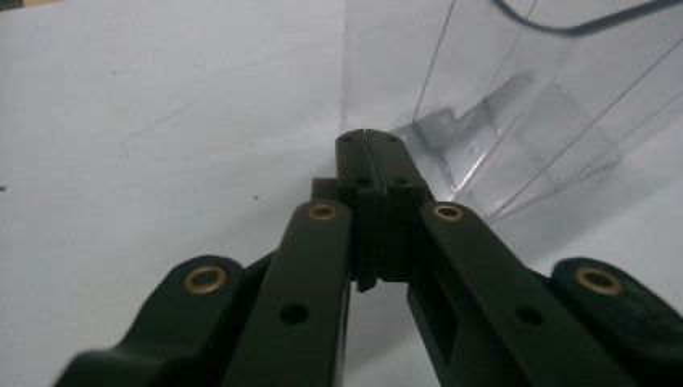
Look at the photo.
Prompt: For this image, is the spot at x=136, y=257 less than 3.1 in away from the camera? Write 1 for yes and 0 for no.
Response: 0

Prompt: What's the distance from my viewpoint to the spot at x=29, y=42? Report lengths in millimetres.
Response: 182

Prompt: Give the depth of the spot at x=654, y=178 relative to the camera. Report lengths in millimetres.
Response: 161

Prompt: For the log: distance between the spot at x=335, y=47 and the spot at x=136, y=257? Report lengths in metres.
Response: 0.142

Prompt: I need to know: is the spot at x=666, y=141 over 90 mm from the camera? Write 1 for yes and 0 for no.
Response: 1

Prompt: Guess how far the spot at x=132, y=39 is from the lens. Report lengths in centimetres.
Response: 18.8

